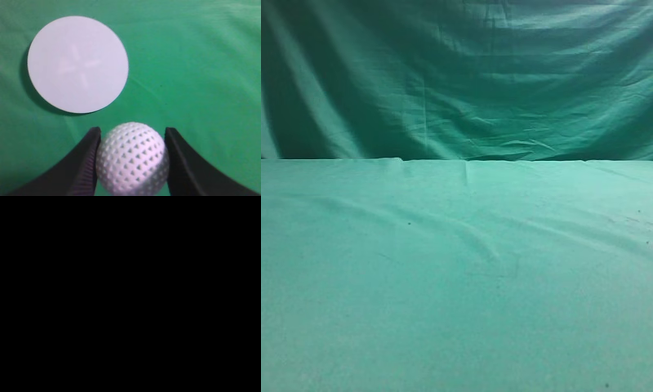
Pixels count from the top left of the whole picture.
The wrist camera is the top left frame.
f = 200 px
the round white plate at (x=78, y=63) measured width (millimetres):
120
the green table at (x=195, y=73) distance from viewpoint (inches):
10
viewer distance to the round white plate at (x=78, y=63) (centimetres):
25
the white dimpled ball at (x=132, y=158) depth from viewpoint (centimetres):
9
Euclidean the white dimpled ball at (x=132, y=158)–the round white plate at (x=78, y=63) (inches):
7
